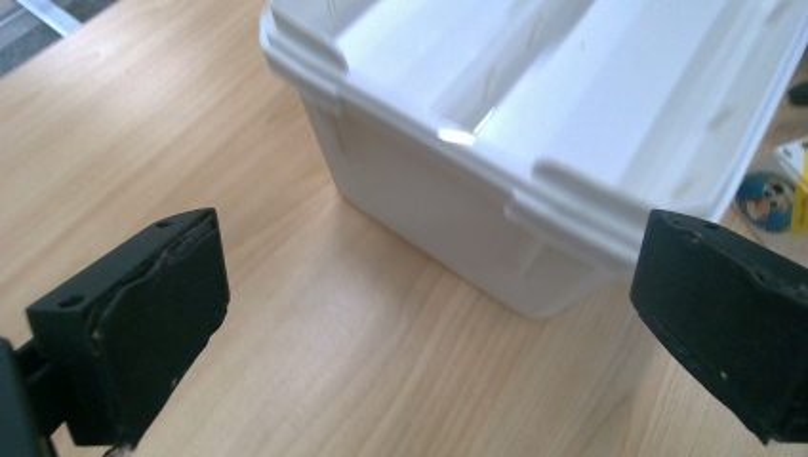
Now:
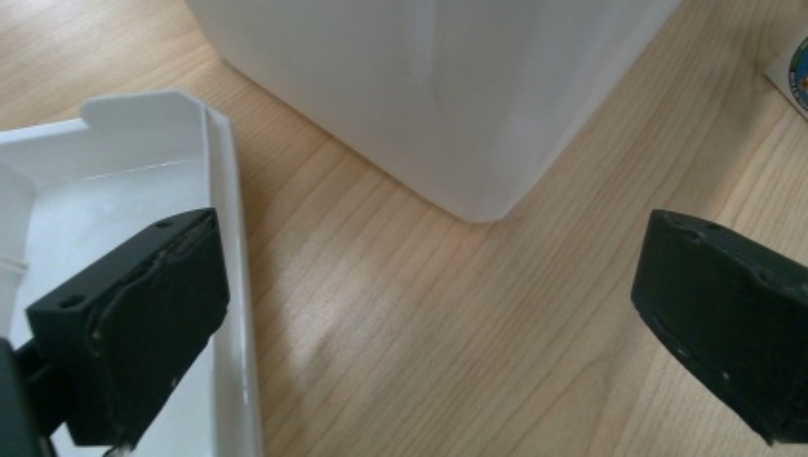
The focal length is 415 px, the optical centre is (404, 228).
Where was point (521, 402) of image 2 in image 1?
[579, 432]
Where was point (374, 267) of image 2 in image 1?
[475, 351]
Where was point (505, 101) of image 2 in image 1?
[572, 284]
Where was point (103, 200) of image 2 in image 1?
[286, 317]
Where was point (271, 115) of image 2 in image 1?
[386, 244]
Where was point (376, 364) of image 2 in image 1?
[487, 415]
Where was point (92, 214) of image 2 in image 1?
[281, 327]
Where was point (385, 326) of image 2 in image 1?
[489, 390]
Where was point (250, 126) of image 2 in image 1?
[373, 253]
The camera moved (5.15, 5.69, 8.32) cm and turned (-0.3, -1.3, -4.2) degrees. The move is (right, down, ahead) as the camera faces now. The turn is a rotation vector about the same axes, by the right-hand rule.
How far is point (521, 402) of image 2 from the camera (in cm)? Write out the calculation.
Same point in image 1: (579, 432)
Lens distortion: small
Corrected for the turn = (579, 432) rotated by (0.3, 1.3, 4.2) degrees = (574, 444)
Disparity in x = 574 - 521 = 53 px
Pixels from centre = 574 - 404 = 170 px
Depth = (focal length * move right - pixels from centre * move ahead) / disparity = (415 * 5.15 - 170 * 8.32) / 53 = (2137.25 - 1414.4) / 53 = 722.85 / 53 = 13.6 cm
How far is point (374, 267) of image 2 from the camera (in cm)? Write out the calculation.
Same point in image 1: (475, 351)
Lens distortion: small
Corrected for the turn = (475, 351) rotated by (0.3, 1.3, 4.2) degrees = (475, 354)
Disparity in x = 475 - 374 = 101 px
Pixels from centre = 475 - 404 = 71 px
Depth = (focal length * move right - pixels from centre * move ahead) / disparity = (415 * 5.15 - 71 * 8.32) / 101 = (2137.25 - 590.72) / 101 = 1546.53 / 101 = 15.3 cm
